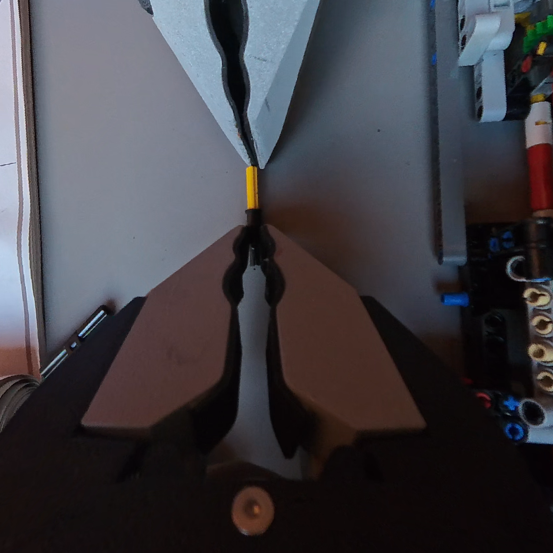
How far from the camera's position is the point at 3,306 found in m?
0.16

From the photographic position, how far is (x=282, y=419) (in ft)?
0.25

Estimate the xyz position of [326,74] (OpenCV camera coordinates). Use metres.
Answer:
(0.022, -0.090, 0.156)

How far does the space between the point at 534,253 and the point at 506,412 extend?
0.166 ft

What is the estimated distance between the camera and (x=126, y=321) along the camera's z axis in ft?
0.28

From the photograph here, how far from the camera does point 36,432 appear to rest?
0.06m

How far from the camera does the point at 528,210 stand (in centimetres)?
14.3

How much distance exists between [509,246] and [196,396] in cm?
9.6

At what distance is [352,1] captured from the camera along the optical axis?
15.7 centimetres

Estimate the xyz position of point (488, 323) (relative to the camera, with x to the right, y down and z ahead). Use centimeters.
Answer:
(7.2, 1.6, 12.7)

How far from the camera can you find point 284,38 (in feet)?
0.37

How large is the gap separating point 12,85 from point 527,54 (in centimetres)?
22.3

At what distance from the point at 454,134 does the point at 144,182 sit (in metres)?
0.13

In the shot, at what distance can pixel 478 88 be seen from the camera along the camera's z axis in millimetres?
143

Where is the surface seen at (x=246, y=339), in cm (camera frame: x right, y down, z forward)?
(-1.3, 2.6, 15.1)

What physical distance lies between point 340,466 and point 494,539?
0.02 m

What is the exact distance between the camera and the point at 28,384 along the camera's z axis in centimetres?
14.9

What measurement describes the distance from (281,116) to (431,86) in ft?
0.22
